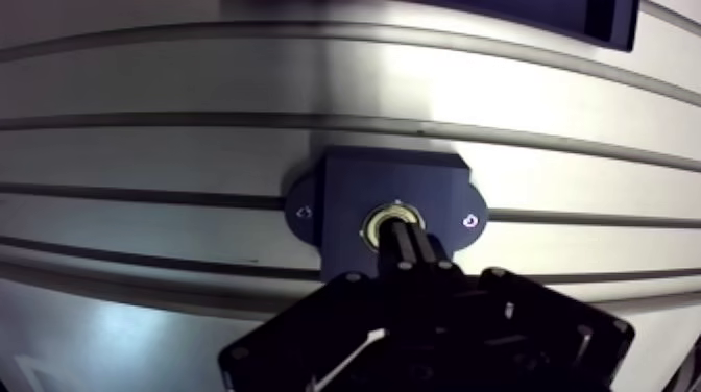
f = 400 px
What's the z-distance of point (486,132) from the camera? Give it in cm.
It's about 21.8 cm away.
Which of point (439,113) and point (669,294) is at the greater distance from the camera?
Point (669,294) is deeper.
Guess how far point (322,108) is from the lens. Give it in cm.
Somewhere near 20.9 cm.
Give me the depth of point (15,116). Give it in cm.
It's 20.9 cm away.
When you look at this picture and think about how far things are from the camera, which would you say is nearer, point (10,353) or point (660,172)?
Pretty sure it's point (660,172).
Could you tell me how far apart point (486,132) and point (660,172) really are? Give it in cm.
About 15.0 cm, straight-line.
